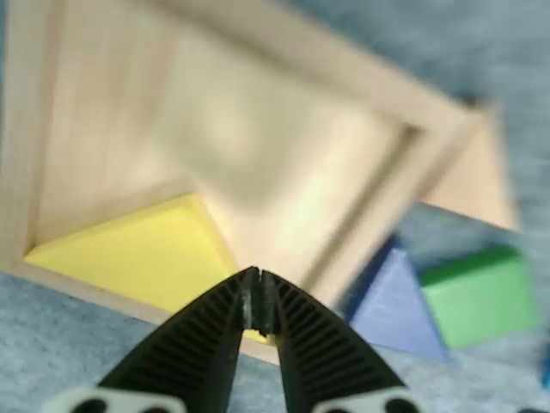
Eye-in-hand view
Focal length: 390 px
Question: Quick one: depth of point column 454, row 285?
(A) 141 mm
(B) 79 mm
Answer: A

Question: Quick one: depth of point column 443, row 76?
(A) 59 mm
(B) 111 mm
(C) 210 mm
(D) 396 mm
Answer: B

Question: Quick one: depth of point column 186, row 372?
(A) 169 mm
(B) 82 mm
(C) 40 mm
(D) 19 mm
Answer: B

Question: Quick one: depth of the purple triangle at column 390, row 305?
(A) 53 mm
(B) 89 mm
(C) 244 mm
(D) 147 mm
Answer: D

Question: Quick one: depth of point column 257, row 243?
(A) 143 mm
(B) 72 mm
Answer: A

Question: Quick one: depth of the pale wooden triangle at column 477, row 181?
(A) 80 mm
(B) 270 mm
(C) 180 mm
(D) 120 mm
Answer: D

